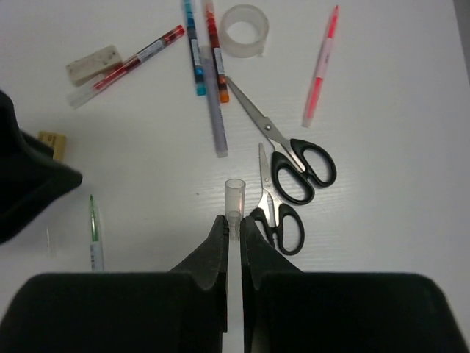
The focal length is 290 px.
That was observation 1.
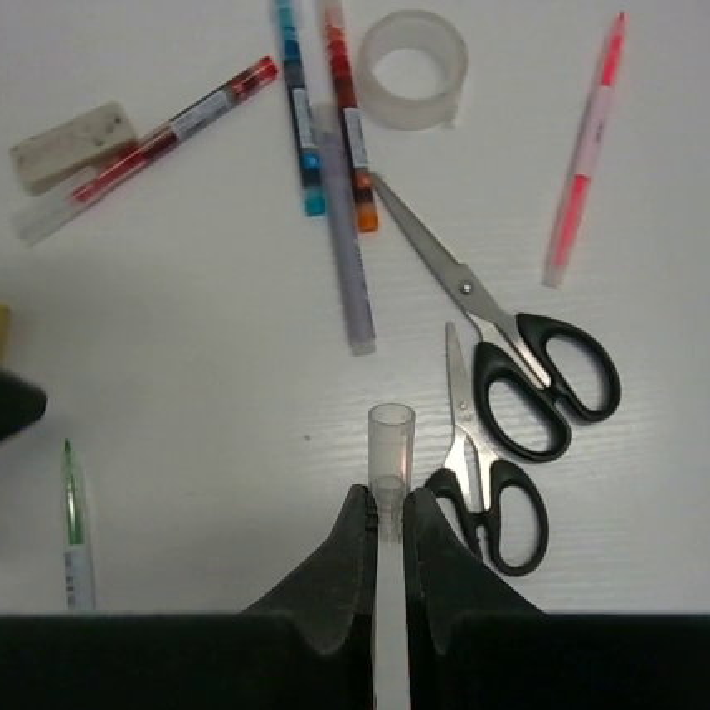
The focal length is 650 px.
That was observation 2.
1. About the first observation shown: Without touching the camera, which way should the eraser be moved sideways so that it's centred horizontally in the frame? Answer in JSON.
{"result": "right"}
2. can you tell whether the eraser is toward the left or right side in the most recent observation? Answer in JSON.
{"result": "left"}
